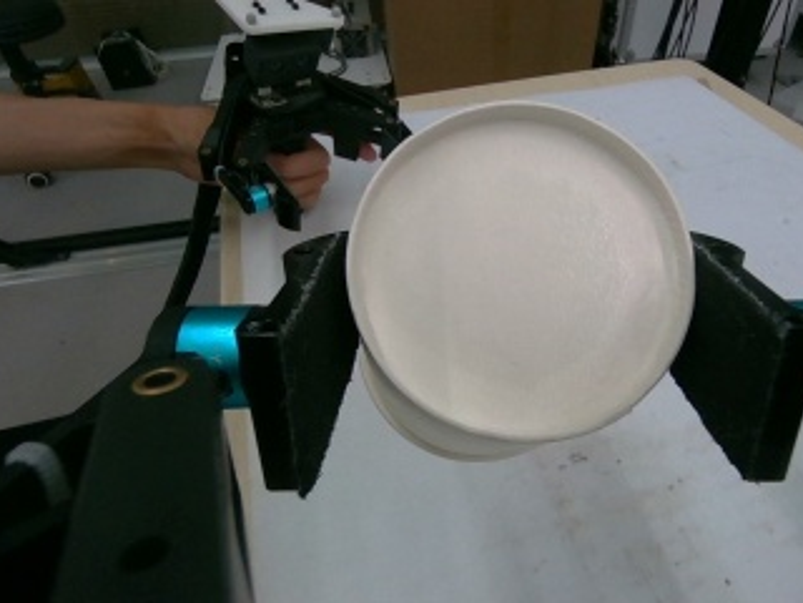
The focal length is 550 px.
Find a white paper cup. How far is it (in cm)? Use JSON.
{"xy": [520, 252], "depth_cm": 9.6}
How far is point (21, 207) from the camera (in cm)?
165.6
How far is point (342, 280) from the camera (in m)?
0.098
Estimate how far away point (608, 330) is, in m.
0.094
